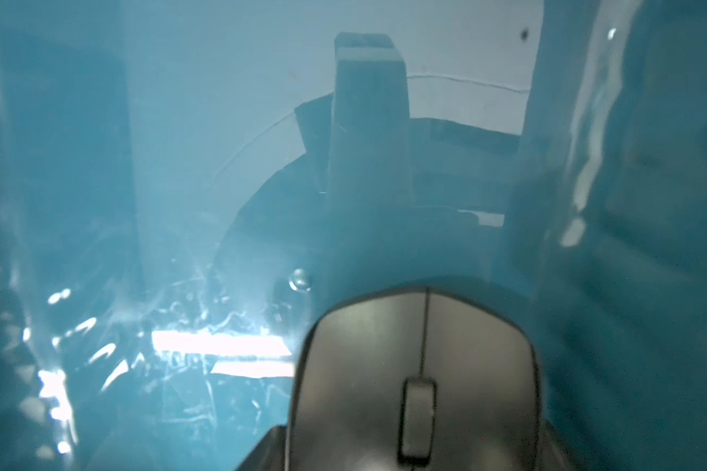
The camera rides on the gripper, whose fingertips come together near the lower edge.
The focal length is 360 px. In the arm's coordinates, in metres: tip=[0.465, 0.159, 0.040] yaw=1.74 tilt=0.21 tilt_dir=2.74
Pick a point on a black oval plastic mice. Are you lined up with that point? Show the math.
Black oval plastic mice: at (414, 427)
Spot straight below the gripper: (405, 442)
Gap right in the picture ≈ 0.001 m
Gap up in the picture ≈ 0.017 m
Picture right, in the arm's axes = (cos(yaw), sin(yaw)) = (cos(1.74), sin(1.74)) = (-0.168, 0.986)
Picture up, in the arm's axes = (-sin(yaw), cos(yaw)) = (-0.986, -0.168)
Move = gap right × picture right + gap up × picture up = 0.001 × (-0.168, 0.986) + 0.017 × (-0.986, -0.168) = (-0.017, -0.002) m
Goal = tip + move = (0.465, 0.159) + (-0.017, -0.002) = (0.448, 0.157) m
Distance to move = √((-0.017)² + (-0.002)²) = 0.017 m
Lined up (within 0.02 m)? 0.017 < 0.02, so yes
